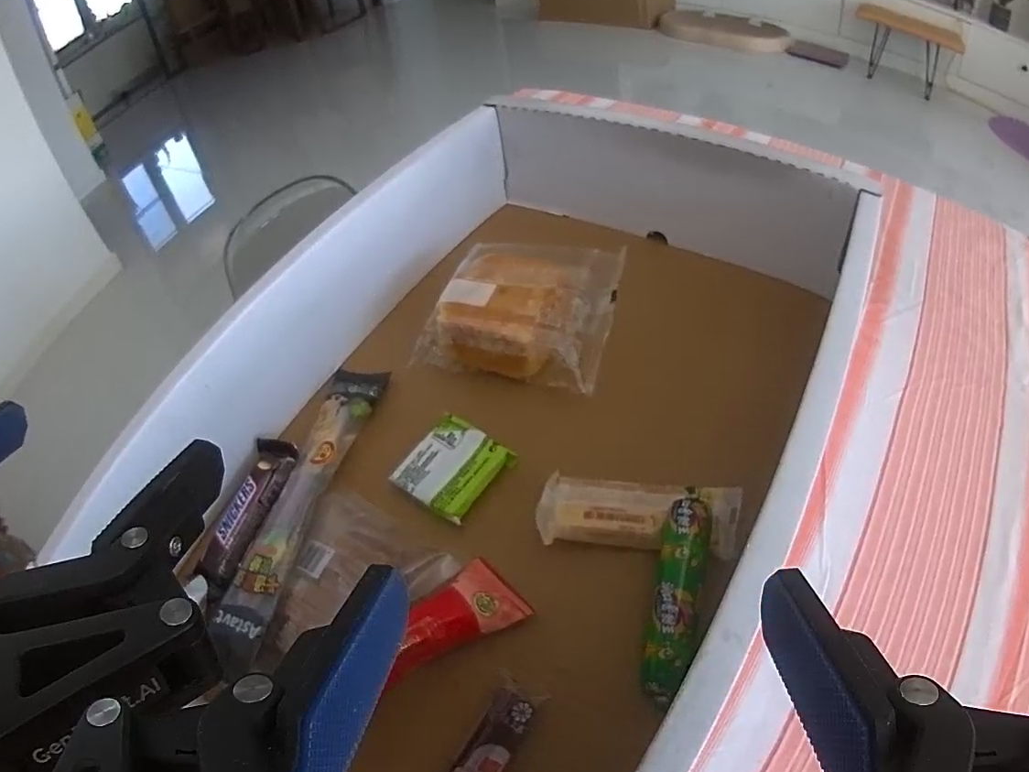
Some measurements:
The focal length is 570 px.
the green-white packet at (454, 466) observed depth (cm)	29.6
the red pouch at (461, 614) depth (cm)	24.0
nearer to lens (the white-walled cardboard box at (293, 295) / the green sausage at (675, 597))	green sausage
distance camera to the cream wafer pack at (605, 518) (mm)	270
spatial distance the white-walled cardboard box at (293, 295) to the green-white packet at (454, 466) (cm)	14.2
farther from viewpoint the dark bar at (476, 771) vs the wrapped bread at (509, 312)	wrapped bread
